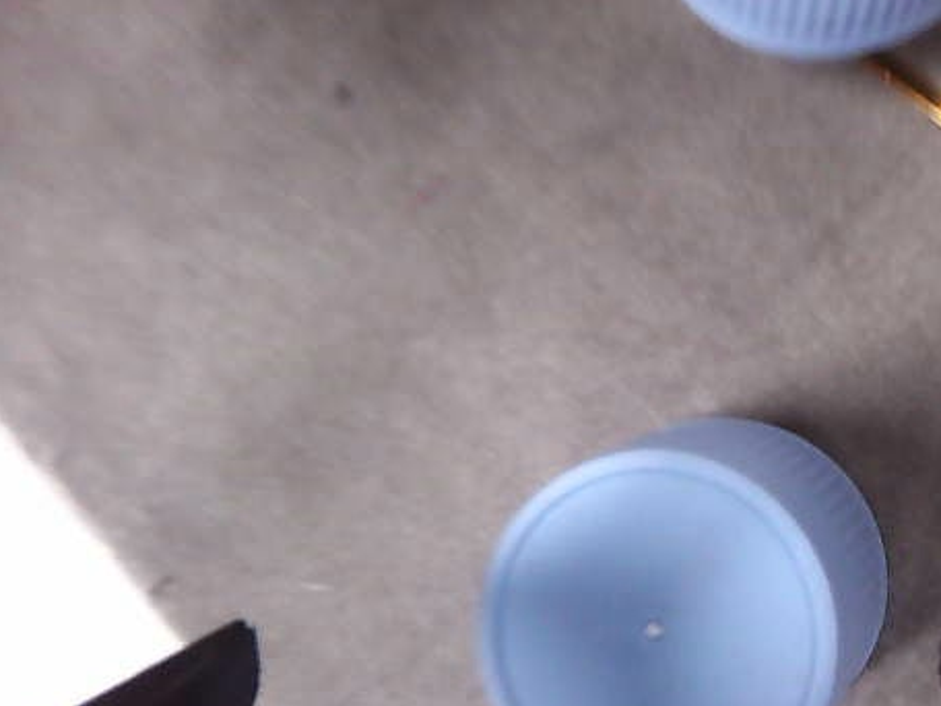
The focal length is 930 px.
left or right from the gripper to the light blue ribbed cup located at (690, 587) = right
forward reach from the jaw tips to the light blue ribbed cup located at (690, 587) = 2 cm
